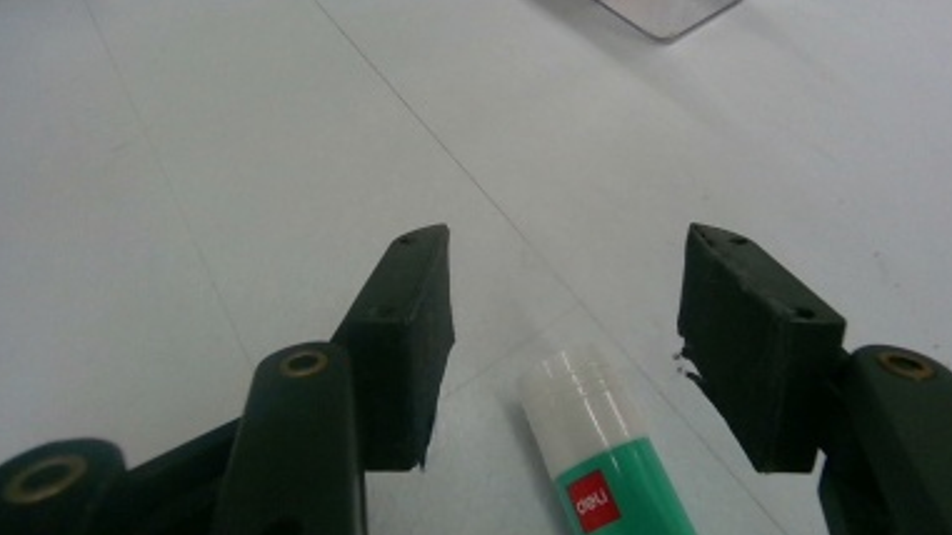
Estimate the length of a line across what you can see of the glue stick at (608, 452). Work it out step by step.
Physical size ≈ 2.4 cm
Opposite edges: (553, 479), (645, 435)
Apparent size = √((645 - 553)² + (479 - 435)²) = 102 px
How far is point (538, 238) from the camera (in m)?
0.183
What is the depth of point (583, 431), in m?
0.124
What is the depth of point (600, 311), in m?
0.168
